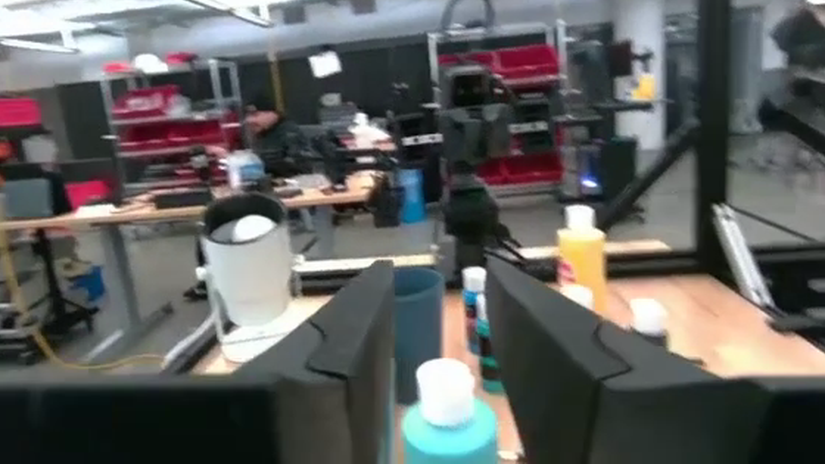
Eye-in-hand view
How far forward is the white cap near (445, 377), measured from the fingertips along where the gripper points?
The white cap near (445, 377) is 98mm ahead.
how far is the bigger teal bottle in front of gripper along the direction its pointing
87mm.
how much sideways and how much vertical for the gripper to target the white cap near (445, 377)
Approximately 13mm right and 109mm down.
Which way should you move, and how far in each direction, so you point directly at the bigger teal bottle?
14mm right and 126mm down should do it.
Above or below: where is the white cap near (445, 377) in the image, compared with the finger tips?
In the image, the white cap near (445, 377) is below the finger tips.
